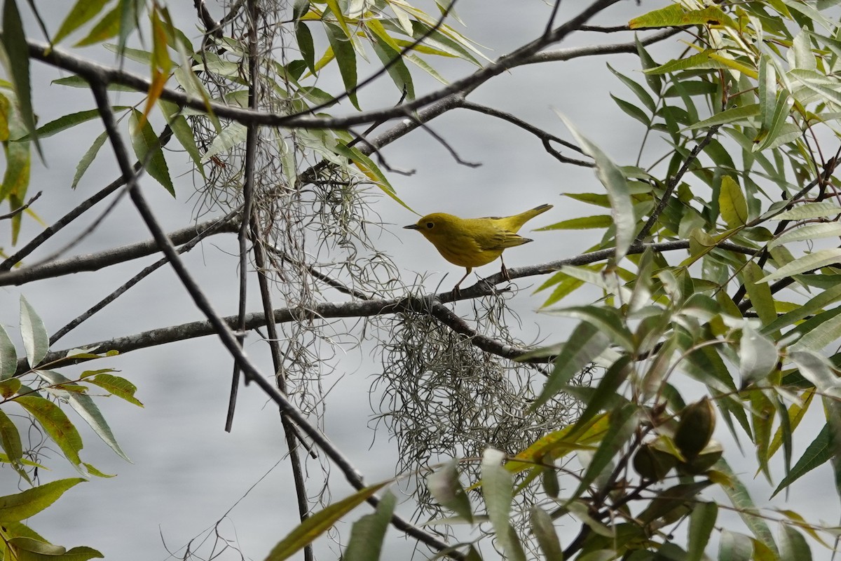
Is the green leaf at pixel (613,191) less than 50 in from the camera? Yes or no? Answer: Yes.
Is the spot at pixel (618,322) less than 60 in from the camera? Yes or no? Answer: Yes.
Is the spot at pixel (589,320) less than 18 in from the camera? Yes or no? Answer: No.
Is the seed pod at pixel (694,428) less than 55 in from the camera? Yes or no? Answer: Yes.
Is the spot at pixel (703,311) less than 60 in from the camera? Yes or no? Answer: Yes.
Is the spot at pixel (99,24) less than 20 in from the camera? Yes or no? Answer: No.
